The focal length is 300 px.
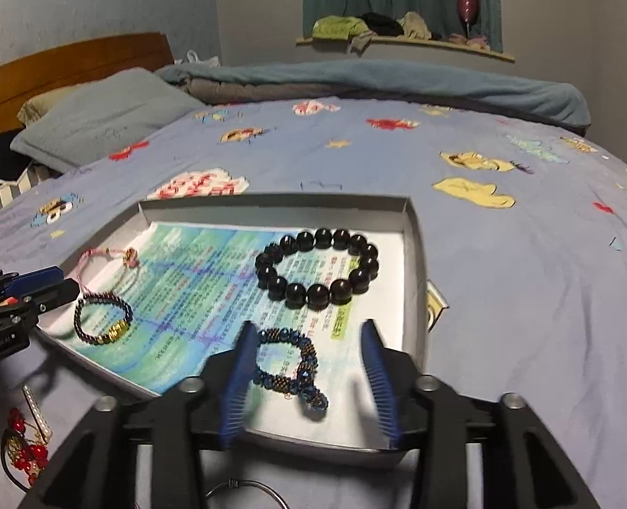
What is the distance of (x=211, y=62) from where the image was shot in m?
1.615

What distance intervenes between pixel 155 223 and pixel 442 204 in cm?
31.3

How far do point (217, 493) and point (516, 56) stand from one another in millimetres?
2479

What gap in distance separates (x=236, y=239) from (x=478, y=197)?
26.2 centimetres

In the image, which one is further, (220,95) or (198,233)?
(220,95)

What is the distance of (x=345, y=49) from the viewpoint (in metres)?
1.751

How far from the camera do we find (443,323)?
0.535 ft

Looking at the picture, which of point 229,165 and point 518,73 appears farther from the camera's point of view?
point 518,73

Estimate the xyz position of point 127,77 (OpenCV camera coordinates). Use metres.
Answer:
(-0.735, -0.710, 0.846)

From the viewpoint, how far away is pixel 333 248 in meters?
0.232

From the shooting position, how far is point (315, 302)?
182 mm

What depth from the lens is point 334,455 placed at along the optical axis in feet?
0.299

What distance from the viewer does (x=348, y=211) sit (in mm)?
241

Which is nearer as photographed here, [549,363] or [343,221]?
[549,363]

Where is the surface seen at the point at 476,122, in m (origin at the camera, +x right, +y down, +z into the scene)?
(0.438, -0.353, 0.647)

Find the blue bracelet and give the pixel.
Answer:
(290, 370)

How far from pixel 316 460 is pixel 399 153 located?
436 millimetres

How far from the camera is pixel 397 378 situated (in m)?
0.079
